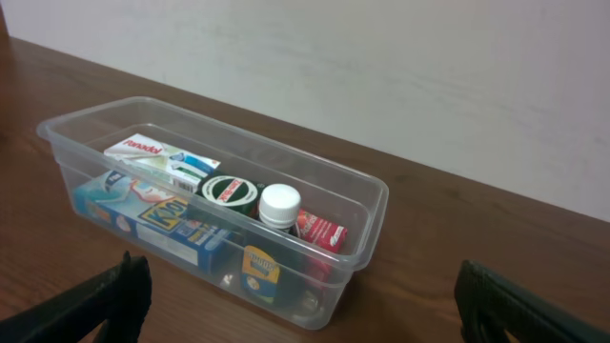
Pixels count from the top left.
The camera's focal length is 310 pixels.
Prompt: How far left or right should I steer the arm to line up with the blue box @ x=176, y=228?
Response: left by 11.1 centimetres

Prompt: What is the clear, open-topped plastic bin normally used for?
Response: Holding and organizing small items

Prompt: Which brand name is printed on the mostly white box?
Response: Panadol

Prompt: What is the projected distance from the fingertips to the blue box @ x=176, y=228 along the approach direction?
Response: 15.3 centimetres

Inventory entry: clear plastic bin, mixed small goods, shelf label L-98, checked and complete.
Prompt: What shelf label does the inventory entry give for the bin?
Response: The shelf label given for the bin is L-98.

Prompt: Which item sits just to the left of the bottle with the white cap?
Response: A round, dark green container sits just to the left of the white-capped bottle.

